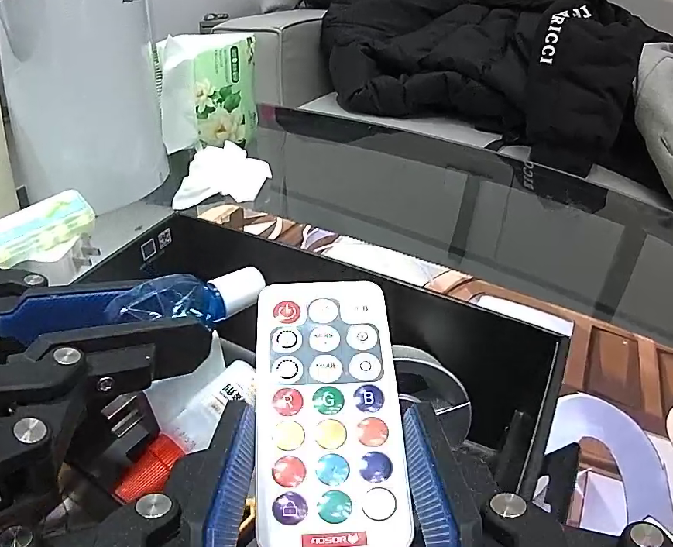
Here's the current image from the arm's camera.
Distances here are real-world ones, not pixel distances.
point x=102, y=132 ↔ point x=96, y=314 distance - 0.278 m
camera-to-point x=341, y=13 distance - 0.877 m
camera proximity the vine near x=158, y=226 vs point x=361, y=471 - not in frame
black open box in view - yes
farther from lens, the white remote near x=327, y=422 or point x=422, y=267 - point x=422, y=267
